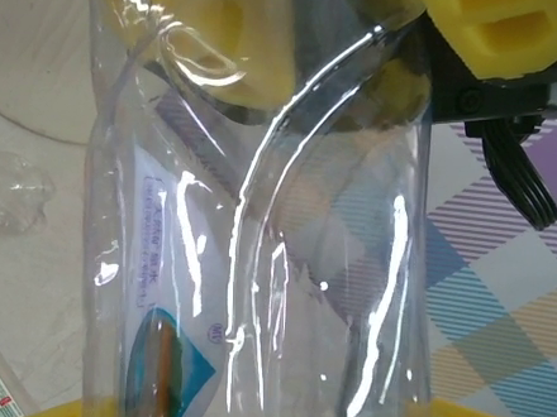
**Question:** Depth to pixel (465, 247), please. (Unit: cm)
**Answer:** 63.2

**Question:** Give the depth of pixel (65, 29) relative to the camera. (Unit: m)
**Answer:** 0.376

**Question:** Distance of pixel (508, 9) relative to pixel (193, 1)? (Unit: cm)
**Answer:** 5.4

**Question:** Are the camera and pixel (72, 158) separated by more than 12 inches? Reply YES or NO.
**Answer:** YES

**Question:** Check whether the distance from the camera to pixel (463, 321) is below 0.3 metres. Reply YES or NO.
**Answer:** NO

